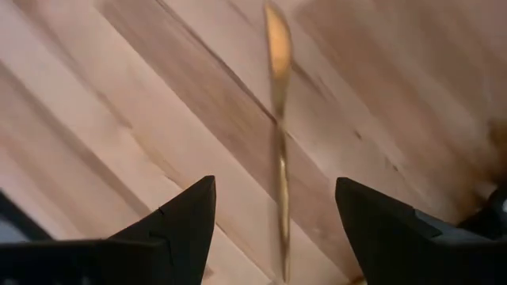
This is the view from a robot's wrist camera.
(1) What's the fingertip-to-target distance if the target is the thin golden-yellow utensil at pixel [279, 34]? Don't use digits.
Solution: eleven centimetres
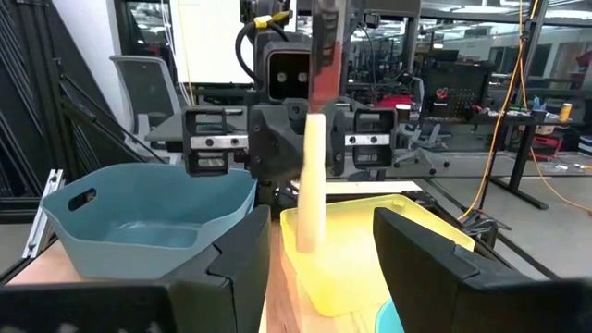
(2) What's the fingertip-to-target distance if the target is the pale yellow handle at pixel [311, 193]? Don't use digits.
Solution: seven centimetres
